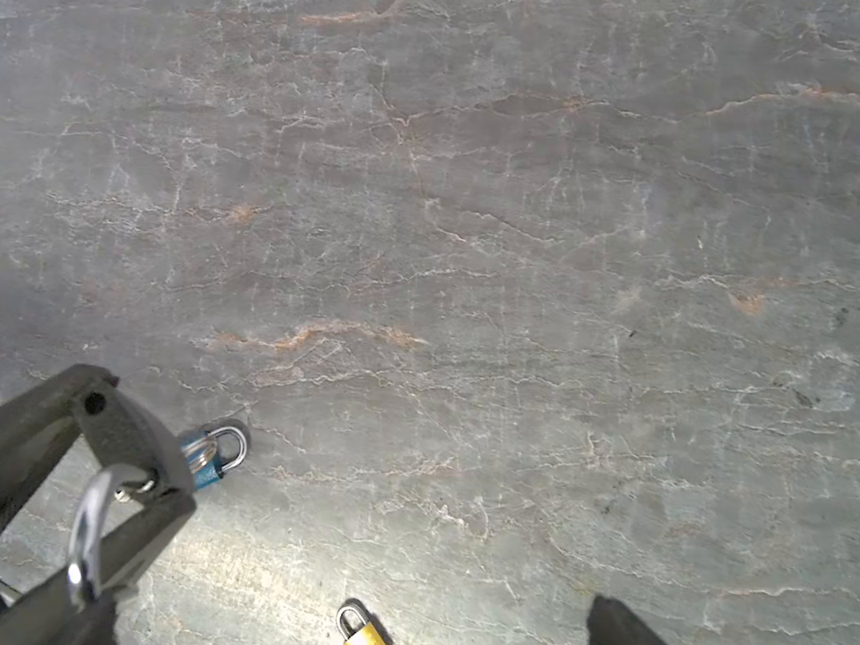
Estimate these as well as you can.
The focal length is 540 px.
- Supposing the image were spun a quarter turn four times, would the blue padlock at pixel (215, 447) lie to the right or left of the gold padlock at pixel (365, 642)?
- left
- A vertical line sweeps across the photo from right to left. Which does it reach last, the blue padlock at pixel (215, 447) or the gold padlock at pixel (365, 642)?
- the blue padlock
